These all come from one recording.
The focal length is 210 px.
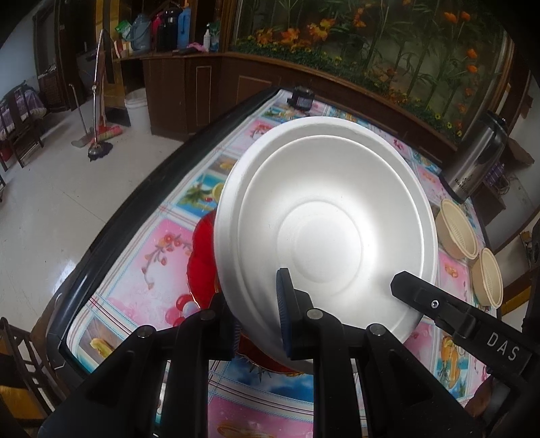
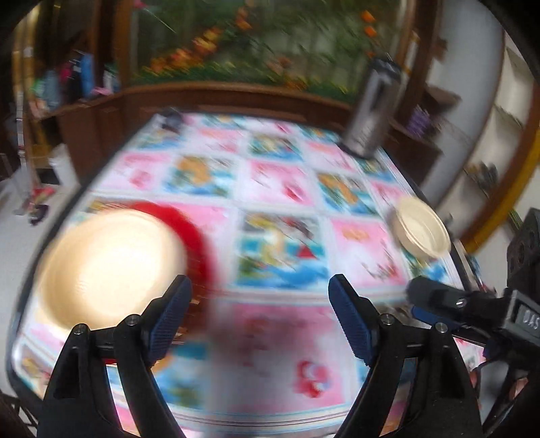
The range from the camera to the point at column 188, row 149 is 43 cm.
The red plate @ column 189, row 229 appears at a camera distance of 23 cm.
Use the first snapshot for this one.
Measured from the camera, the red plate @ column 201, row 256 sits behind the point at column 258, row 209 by 6 cm.
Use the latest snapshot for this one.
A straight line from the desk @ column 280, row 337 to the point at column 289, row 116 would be 129 cm long.
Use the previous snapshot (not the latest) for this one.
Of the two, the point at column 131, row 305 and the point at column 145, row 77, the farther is the point at column 145, row 77.
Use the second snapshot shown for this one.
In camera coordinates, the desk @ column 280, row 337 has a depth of 20 cm.
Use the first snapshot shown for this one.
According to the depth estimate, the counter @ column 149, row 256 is 21 cm from the camera.
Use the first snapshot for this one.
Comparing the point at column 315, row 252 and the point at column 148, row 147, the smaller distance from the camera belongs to the point at column 315, row 252.
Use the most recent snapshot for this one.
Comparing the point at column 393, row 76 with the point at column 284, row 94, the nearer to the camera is the point at column 393, row 76.
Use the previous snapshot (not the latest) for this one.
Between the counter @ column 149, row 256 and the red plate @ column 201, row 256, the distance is 8 cm.
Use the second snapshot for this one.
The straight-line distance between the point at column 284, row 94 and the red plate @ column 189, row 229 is 117 cm.
